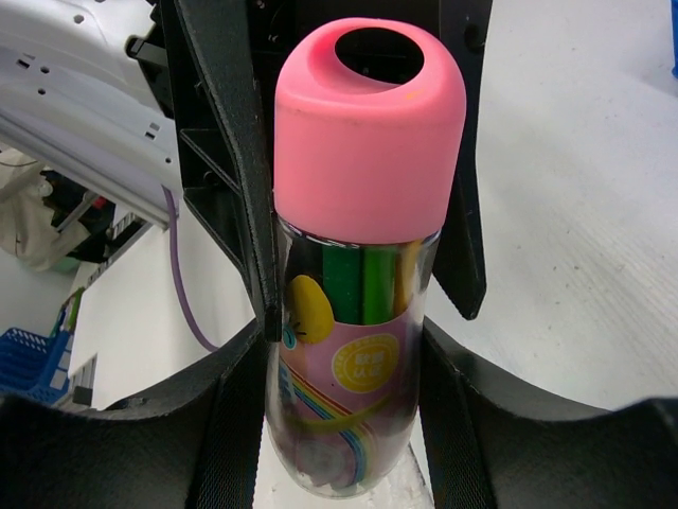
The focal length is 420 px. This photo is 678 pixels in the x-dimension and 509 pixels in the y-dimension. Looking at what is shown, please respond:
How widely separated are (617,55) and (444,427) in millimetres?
434

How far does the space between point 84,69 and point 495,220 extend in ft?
1.142

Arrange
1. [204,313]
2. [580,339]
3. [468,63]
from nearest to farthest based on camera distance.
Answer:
[468,63]
[580,339]
[204,313]

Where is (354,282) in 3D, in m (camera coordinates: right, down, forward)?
(0.001, 0.005, 0.091)

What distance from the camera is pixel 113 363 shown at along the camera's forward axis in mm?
696

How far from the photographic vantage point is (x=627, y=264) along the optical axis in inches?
11.90

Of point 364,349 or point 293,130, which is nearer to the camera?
point 293,130

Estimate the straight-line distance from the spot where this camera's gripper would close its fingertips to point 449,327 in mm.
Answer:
238

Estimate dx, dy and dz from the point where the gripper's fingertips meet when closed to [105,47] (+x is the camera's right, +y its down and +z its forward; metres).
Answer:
(-0.146, -0.148, 0.101)

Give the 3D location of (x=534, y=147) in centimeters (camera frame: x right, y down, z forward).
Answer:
(17.7, -10.7, 39.2)

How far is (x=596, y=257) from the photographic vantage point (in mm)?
317

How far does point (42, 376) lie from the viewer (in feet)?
6.364

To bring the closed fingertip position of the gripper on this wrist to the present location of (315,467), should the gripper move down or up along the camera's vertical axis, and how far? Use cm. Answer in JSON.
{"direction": "down", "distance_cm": 3.8}

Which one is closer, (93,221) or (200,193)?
(200,193)

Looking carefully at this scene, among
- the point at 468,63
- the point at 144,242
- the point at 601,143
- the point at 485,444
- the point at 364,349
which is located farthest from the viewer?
the point at 144,242

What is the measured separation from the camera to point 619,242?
31.2cm

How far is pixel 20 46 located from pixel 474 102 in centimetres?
33.4

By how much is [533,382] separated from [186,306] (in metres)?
0.495

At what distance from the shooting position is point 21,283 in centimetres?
229.3

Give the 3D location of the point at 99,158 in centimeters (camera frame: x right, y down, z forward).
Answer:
(-41.7, -17.2, 69.3)

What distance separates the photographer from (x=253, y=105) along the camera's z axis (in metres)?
0.102

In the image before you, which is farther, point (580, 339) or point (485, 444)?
point (580, 339)

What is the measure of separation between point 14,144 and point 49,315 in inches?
86.15

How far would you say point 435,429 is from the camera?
0.094m

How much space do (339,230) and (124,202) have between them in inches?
30.43

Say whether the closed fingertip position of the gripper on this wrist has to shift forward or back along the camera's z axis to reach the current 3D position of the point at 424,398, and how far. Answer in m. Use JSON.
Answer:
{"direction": "back", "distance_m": 0.038}

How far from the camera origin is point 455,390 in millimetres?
82
